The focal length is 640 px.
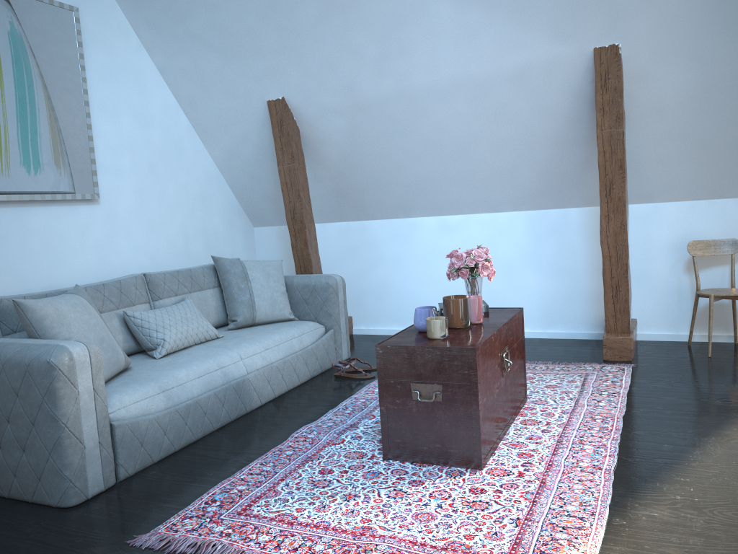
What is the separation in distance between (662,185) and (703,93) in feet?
2.30

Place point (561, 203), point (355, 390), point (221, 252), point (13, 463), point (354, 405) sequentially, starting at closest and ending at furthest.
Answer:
point (13, 463) → point (354, 405) → point (355, 390) → point (561, 203) → point (221, 252)

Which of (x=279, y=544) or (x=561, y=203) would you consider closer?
(x=279, y=544)

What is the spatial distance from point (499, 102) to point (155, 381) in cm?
267

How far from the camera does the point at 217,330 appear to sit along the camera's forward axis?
380 cm

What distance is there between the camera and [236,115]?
4773 mm

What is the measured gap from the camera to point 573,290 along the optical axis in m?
4.63

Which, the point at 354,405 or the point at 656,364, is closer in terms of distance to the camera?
the point at 354,405

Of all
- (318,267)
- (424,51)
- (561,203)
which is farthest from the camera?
(318,267)

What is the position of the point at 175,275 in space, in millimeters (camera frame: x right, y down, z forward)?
(-1183, -11, 3907)

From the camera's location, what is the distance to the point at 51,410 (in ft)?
7.75

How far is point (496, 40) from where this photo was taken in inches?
149

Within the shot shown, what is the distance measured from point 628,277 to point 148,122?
135 inches

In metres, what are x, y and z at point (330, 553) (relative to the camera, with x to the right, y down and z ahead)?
(-0.12, 0.85, 1.96)

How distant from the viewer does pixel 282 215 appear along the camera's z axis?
18.0 ft

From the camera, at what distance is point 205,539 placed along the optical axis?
2089 mm

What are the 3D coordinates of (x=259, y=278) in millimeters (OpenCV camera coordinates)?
(-717, 7, 4197)

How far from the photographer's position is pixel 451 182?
4.70 m

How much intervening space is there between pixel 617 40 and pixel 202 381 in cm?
291

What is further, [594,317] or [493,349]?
[594,317]

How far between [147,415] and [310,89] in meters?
2.57

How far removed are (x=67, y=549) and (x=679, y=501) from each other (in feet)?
6.69

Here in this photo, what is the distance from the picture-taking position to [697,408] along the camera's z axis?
3025 mm
